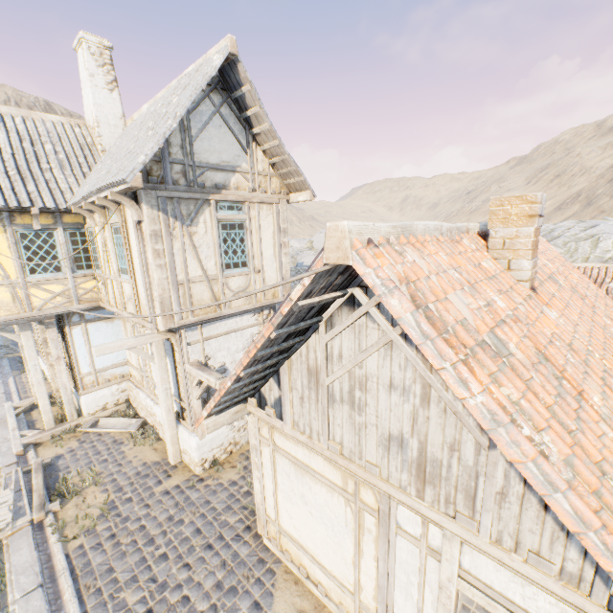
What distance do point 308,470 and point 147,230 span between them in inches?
221

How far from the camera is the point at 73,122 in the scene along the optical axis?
34.0ft

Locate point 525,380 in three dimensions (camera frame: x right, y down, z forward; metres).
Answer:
(1.68, 0.57, 2.36)

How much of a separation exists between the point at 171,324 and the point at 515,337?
658 cm

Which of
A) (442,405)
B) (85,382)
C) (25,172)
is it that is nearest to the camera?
(442,405)

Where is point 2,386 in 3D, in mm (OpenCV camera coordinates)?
(-13046, 3431, 13148)

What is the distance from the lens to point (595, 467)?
6.68 feet

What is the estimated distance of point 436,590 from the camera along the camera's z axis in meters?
3.55

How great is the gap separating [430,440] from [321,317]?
174cm

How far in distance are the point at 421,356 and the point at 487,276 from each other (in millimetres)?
1303

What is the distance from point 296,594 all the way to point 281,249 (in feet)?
25.2

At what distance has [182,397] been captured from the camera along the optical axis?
823 centimetres

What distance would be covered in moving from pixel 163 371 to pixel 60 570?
158 inches

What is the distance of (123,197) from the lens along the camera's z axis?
6.08 meters

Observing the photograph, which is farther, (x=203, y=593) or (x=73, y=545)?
(x=73, y=545)

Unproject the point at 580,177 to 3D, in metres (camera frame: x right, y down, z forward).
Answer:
(59.82, -28.08, 66.81)

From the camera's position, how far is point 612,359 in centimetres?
393

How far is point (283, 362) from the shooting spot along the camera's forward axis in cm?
446

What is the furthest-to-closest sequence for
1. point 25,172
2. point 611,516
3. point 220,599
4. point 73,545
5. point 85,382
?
point 85,382, point 25,172, point 73,545, point 220,599, point 611,516

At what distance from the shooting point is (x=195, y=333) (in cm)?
773

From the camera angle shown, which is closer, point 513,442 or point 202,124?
point 513,442

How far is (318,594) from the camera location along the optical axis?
517cm

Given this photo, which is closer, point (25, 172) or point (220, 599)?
point (220, 599)
